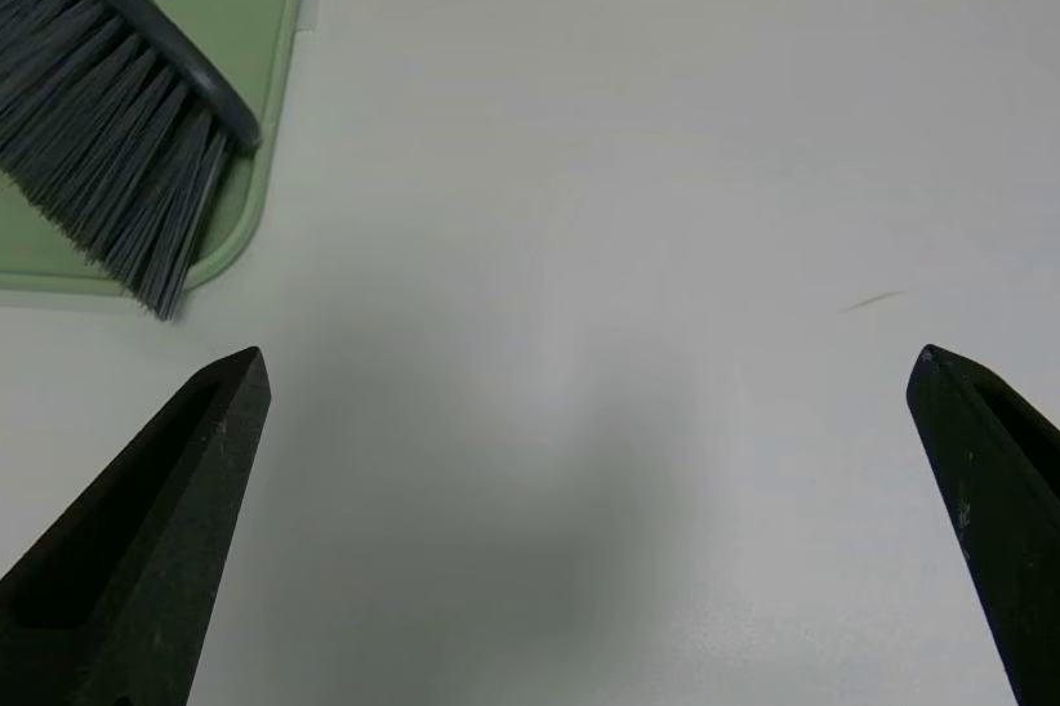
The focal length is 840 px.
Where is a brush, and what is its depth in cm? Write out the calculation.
Pixel: (22, 32)
Edge pixels: (1, 168), (159, 10)
Apparent size = √((159 - 1)² + (168 - 10)²) = 223 px
Physical size ≈ 6.4 cm
Depth = focal length · physical size / apparent size = 840 · 6.4 / 223 = 24.1 cm
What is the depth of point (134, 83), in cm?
23.8
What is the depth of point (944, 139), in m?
0.279
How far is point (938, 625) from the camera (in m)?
0.239
